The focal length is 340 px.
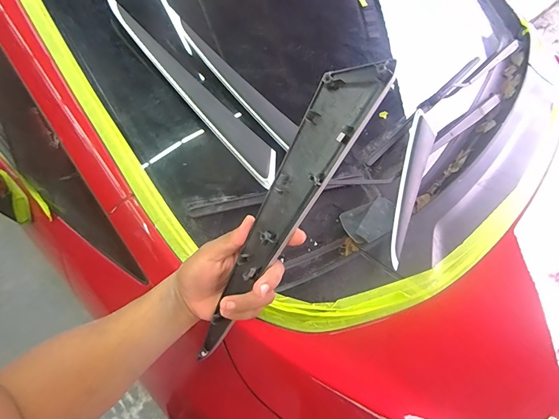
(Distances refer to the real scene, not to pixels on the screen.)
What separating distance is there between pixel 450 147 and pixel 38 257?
1.846 m

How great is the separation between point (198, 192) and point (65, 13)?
13.97 inches

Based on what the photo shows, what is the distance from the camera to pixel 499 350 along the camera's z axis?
1594mm

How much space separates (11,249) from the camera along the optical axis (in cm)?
170.2

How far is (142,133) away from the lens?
0.559 meters

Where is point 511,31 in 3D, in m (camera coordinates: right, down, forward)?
(0.835, -0.641, 1.215)

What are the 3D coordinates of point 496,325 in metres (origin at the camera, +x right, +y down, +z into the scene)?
(1.064, 0.566, 1.655)

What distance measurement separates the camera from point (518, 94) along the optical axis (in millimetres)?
993

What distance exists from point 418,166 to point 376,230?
0.552 ft

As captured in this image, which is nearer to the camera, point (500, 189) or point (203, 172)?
point (203, 172)

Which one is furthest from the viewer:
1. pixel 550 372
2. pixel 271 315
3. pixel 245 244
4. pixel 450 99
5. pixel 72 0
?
pixel 550 372

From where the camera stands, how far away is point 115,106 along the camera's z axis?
21.63 inches

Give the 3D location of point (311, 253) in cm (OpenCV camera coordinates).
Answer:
(5.9, 8.1, 63.0)

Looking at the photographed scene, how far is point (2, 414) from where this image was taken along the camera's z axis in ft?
1.051

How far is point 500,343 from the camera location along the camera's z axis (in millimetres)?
1604

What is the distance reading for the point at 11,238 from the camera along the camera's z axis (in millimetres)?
1714

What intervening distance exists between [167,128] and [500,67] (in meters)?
1.078

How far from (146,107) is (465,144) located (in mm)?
783

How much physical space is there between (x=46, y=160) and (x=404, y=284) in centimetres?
76.1

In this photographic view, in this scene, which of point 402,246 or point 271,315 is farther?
point 402,246

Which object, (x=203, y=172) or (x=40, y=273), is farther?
(x=40, y=273)

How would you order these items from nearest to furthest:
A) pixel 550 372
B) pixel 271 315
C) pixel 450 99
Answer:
pixel 271 315 → pixel 450 99 → pixel 550 372

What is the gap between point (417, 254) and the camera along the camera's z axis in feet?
2.041
